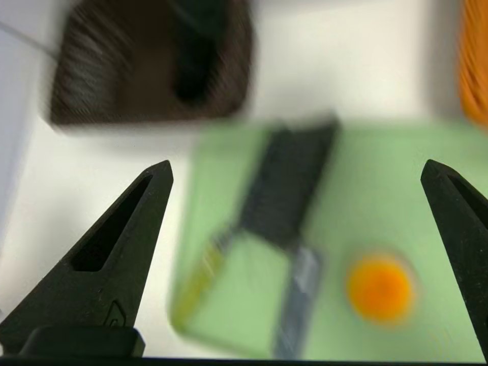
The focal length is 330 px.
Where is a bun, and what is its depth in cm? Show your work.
Location: (380, 289)
Edge pixels: (378, 323), (382, 256)
Size in the image = √((382 − 378)² + (323 − 256)²) = 67 px
True size ≈ 6.0 cm
Distance from the camera = focal length × true size ÷ size in the image = 330 × 6.0 ÷ 67 = 29.6 cm
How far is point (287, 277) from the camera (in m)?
0.35
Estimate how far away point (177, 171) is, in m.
0.46
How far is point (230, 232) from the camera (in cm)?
36.5
